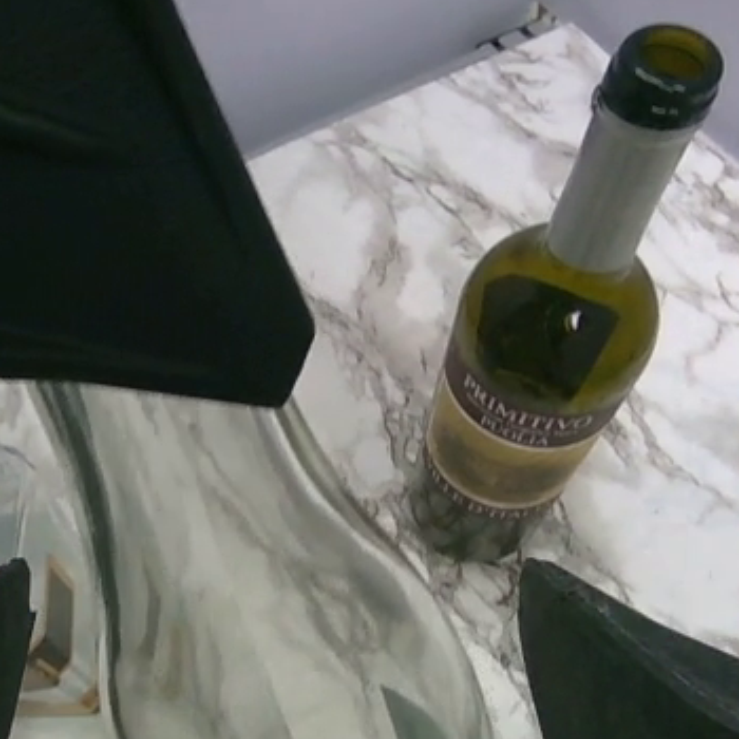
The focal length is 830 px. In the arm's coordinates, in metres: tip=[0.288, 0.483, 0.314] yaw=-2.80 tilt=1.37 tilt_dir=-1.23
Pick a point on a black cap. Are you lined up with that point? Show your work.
Black cap: pixel (661, 79)
Where the gripper would land, going straight down: (271, 583)
Offset right in the picture ≈ 0.097 m
Offset up in the picture ≈ 0.133 m
Picture right, in the arm's axes = (cos(yaw), sin(yaw)) = (cos(-2.80), sin(-2.80)) = (-0.942, -0.335)
Picture up, in the arm's axes = (-sin(yaw), cos(yaw)) = (0.335, -0.942)
Move = offset right × picture right + offset up × picture up = 0.097 × (-0.942, -0.335) + 0.133 × (0.335, -0.942) = (-0.047, -0.158) m
New position = tip + move = (0.288, 0.483) + (-0.047, -0.158) = (0.241, 0.325) m
Distance to move = √((-0.047)² + (-0.158)²) = 0.165 m
Lined up (within 0.02 m)? 0.165 ≥ 0.02, so no
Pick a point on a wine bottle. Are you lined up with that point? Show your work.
Wine bottle: pixel (558, 311)
Where the gripper would land, going straight down: (271, 583)
Offset right in the picture ≈ 0.093 m
Offset up in the picture ≈ 0.128 m
Picture right, in the arm's axes = (cos(yaw), sin(yaw)) = (cos(-2.80), sin(-2.80)) = (-0.942, -0.335)
Picture up, in the arm's axes = (-sin(yaw), cos(yaw)) = (0.335, -0.942)
Move = offset right × picture right + offset up × picture up = 0.093 × (-0.942, -0.335) + 0.128 × (0.335, -0.942) = (-0.045, -0.152) m
New position = tip + move = (0.288, 0.483) + (-0.045, -0.152) = (0.243, 0.331) m
Distance to move = √((-0.045)² + (-0.152)²) = 0.159 m
Lined up (within 0.02 m)? 0.159 ≥ 0.02, so no
